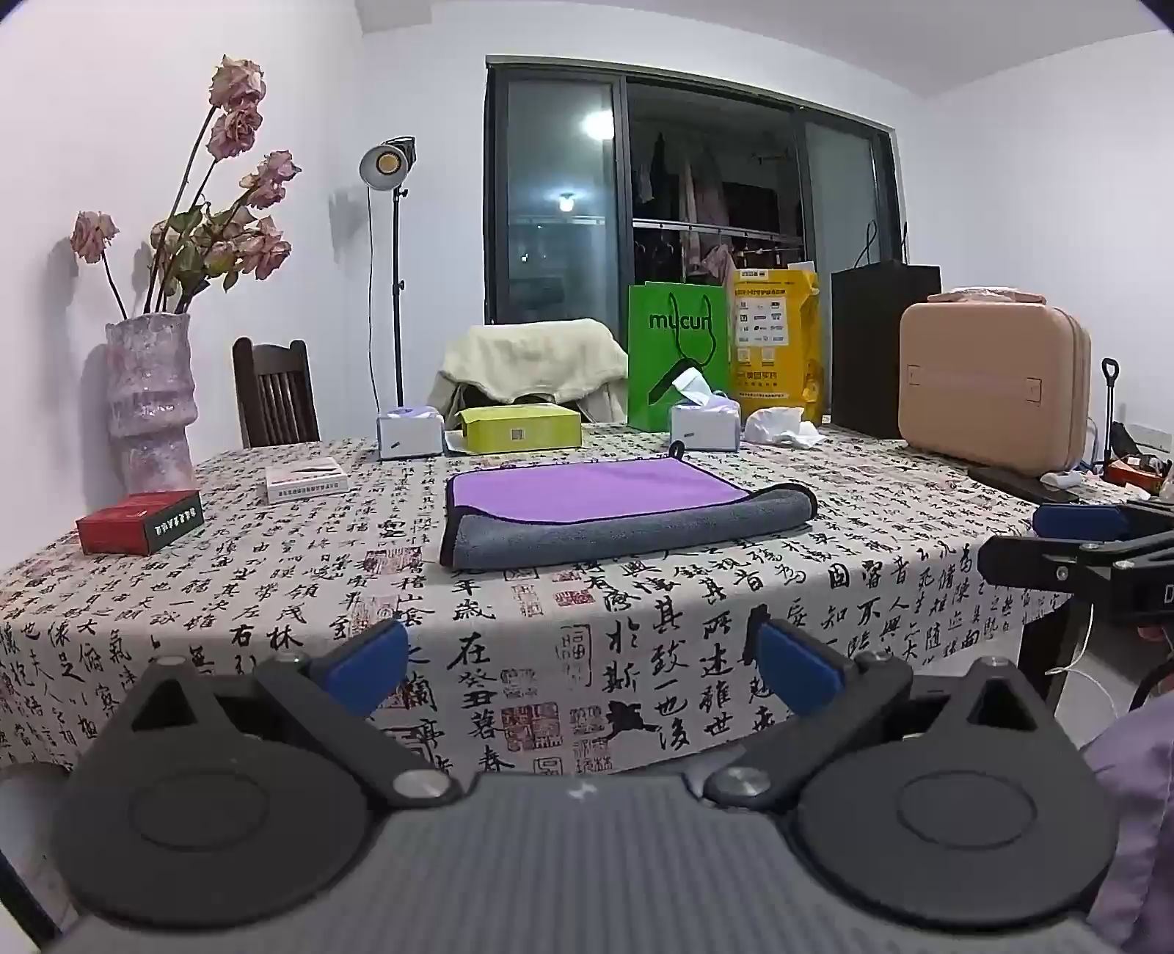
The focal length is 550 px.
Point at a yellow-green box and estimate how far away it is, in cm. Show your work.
Pixel: (507, 428)
Opposite edges: (462, 431), (580, 423)
Size in pixels = sqrt((580 - 462)^2 + (431 - 423)^2) = 118 px
Actual size: about 17.8 cm
Depth = focal length * actual size / size in pixels = 550 * 17.8 / 118 = 83.0 cm
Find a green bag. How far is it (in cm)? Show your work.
Pixel: (679, 326)
Opposite edges: (629, 357), (729, 356)
Size in pixels = sqrt((729 - 629)^2 + (357 - 356)^2) = 100 px
Actual size: about 18.8 cm
Depth = focal length * actual size / size in pixels = 550 * 18.8 / 100 = 103.4 cm
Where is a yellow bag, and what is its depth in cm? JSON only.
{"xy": [776, 339], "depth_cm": 97.5}
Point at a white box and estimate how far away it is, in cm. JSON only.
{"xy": [409, 432], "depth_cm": 77.4}
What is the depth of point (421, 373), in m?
2.16
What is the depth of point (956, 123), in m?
2.38
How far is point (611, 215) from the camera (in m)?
2.36
